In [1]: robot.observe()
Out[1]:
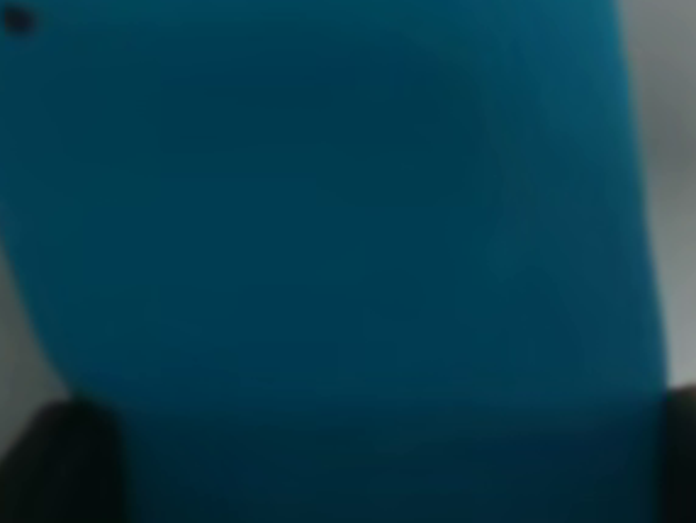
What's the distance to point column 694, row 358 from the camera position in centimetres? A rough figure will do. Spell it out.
thirteen centimetres
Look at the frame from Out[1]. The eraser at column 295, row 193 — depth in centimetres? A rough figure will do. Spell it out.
twelve centimetres
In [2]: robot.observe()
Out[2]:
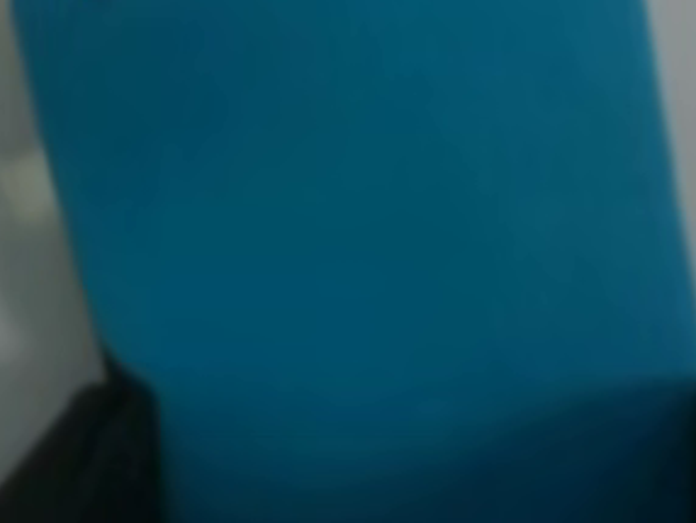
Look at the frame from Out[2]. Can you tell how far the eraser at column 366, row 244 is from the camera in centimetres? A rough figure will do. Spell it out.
twelve centimetres
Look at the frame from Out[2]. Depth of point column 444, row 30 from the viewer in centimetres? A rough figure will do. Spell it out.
twelve centimetres
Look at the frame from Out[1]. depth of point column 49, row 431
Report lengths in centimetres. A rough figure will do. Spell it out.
eleven centimetres
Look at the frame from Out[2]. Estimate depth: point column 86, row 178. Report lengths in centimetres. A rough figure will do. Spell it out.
twelve centimetres
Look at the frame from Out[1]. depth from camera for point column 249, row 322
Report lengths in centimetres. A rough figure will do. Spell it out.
twelve centimetres
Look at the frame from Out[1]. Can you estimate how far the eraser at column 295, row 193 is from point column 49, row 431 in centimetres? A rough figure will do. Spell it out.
three centimetres
